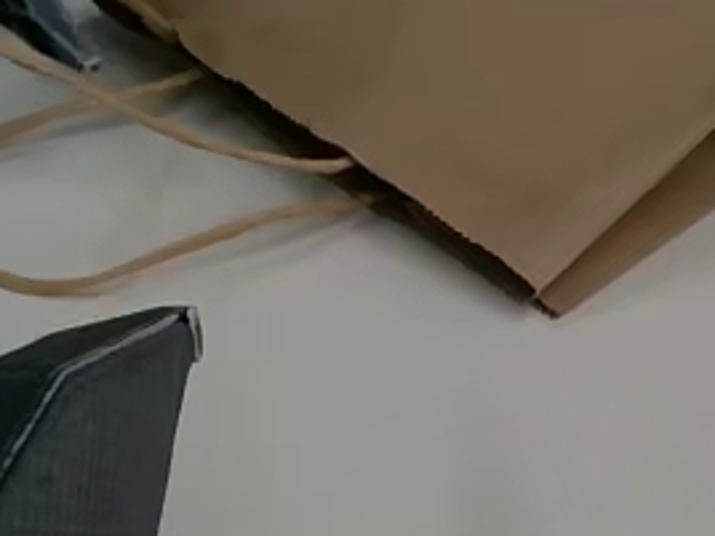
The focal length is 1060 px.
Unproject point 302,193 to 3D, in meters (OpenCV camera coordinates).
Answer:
(-0.014, -0.020, 0.296)

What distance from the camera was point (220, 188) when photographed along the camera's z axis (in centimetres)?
29.5

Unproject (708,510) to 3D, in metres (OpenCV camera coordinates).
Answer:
(0.074, 0.051, 0.213)

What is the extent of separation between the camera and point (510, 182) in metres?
0.274

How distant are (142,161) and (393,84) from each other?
0.072 m

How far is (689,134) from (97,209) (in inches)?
6.04

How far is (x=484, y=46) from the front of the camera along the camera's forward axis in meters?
0.294

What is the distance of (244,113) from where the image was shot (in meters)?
0.326

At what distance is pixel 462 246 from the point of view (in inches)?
11.17

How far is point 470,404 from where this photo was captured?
0.236m

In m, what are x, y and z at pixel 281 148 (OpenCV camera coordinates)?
(-0.021, -0.034, 0.311)

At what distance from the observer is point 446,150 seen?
0.933 feet

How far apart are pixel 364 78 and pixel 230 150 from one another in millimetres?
42

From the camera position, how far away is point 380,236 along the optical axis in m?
0.284

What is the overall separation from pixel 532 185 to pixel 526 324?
0.125 feet

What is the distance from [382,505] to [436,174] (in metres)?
0.102

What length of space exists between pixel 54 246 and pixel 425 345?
0.094 metres

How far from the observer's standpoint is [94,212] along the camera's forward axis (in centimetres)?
28.1
